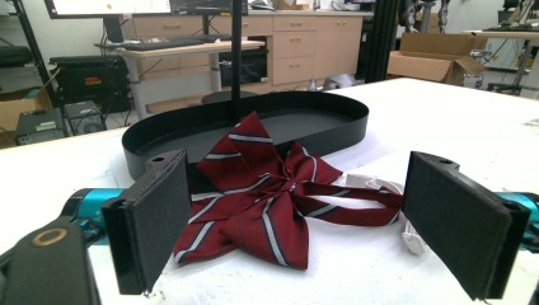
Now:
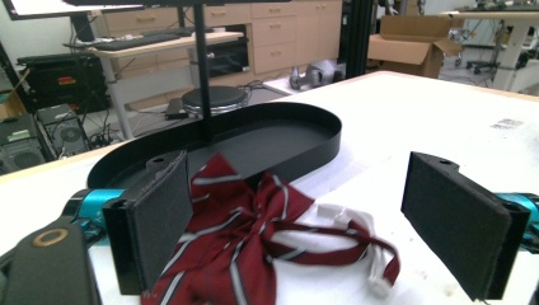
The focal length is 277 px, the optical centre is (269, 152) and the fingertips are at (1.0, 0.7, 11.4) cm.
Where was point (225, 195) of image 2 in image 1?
[255, 158]
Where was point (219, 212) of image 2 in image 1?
[248, 174]
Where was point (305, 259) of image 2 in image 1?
[337, 215]
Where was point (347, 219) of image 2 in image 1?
[378, 185]
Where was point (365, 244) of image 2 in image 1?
[396, 208]
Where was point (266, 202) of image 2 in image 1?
[295, 168]
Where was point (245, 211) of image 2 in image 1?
[275, 175]
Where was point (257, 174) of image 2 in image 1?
[287, 143]
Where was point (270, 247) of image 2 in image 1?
[300, 204]
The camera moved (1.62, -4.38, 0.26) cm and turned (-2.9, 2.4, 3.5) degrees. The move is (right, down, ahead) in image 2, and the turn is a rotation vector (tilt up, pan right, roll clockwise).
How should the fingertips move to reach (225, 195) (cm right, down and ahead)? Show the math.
In image 1: (255, 158)
Lens distortion: small
Corrected for the turn = (255, 158) rotated by (2.9, -2.4, -3.5) degrees = (243, 145)
Shift in y = 145 - 195 = -50 px
Pixels from centre = 145 - 152 = -7 px
Depth = (focal length * move down - pixels from centre * move ahead) / shift = (277 * (-4.38) - (-7) * 0.26) / (-50) = (-1213.26 - (-1.82)) / (-50) = -1211.44 / (-50) = 24.2 cm
Right of the camera = (x - centre x) * depth / focal length = (225 - 269) * 24.2 / 277 = -3.8 cm
Down from the camera = (y - centre y) * depth / focal length = (195 - 152) * 24.2 / 277 = 3.8 cm
From the fingertips = (right, down, depth) - fingertips = (-3.8, 3.8, 24.2) - (1.0, 0.7, 11.4) = (-4.8, 3.1, 12.8) cm
Would the fingertips close on that exact spot? no
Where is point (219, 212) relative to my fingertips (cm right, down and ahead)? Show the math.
In image 1: (248, 174)
Lens distortion: small
Corrected for the turn = (248, 174) rotated by (2.9, -2.4, -3.5) degrees = (237, 162)
Shift in y = 162 - 212 = -50 px
Pixels from centre = 162 - 152 = 10 px
Depth = (focal length * move down - pixels from centre * move ahead) / shift = (277 * (-4.38) - 10 * 0.26) / (-50) = (-1213.26 - 2.6) / (-50) = -1215.86 / (-50) = 24.3 cm
Right of the camera = (x - centre x) * depth / focal length = (219 - 269) * 24.3 / 277 = -4.4 cm
Down from the camera = (y - centre y) * depth / focal length = (212 - 152) * 24.3 / 277 = 5.3 cm
From the fingertips = (right, down, depth) - fingertips = (-4.4, 5.3, 24.3) - (1.0, 0.7, 11.4) = (-5.4, 4.6, 12.9) cm
Would the fingertips close on that exact spot? no
